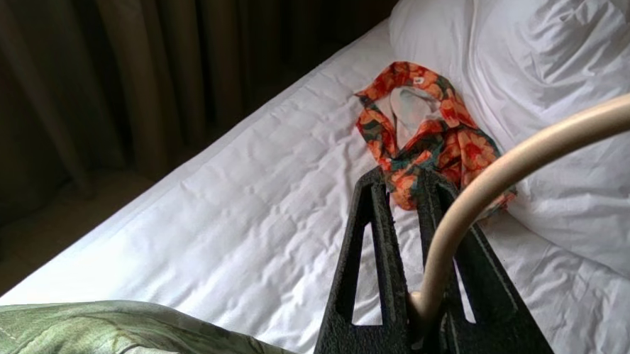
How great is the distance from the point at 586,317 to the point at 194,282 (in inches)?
27.20

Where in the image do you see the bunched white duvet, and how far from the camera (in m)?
(623, 157), 0.755 m

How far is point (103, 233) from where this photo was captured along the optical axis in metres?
0.831

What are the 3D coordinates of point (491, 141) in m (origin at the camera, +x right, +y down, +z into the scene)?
(0.363, -0.073, 0.914)

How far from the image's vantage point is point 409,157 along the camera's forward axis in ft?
3.083

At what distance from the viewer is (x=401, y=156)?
3.080ft

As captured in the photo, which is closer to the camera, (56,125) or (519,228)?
(519,228)

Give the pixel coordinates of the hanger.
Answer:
(438,256)

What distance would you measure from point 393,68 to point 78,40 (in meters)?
0.997

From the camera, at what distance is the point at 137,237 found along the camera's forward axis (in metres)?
0.826

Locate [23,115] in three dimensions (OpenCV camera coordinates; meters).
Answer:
(-0.894, -0.187, 1.536)

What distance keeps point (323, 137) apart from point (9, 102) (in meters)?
1.045

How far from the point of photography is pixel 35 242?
155.9 centimetres

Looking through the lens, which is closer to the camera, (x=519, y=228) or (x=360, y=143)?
(x=519, y=228)

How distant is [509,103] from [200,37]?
3.748 ft

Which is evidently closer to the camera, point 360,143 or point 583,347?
point 583,347

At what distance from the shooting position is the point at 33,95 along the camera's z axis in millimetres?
1485

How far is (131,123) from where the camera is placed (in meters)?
1.619

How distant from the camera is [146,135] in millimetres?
1626
